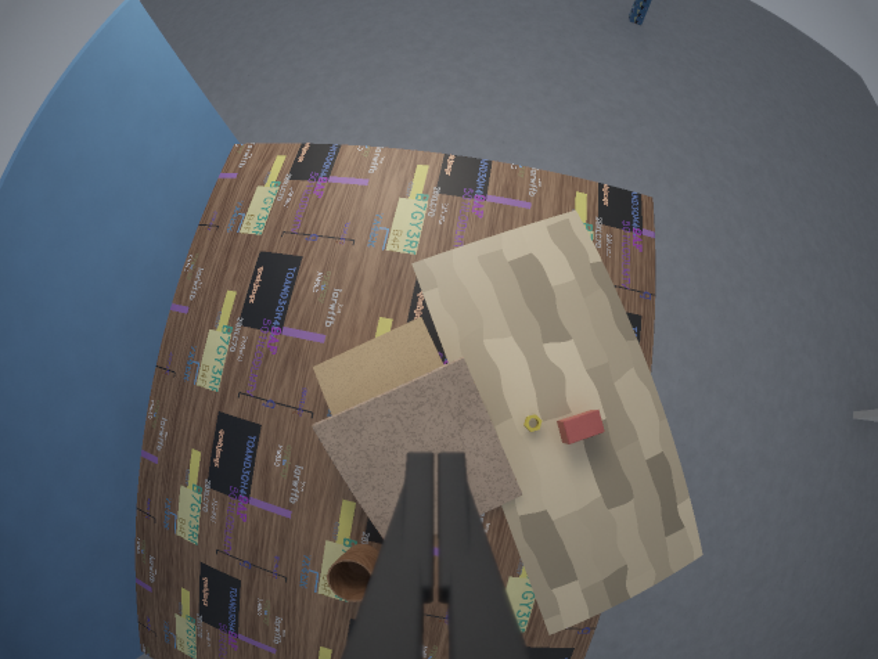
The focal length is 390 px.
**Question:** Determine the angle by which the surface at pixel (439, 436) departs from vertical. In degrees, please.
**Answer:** 67

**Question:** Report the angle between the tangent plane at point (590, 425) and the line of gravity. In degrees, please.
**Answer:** 90

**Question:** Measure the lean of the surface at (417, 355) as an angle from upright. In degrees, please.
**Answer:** 90

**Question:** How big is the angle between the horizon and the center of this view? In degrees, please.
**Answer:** 78

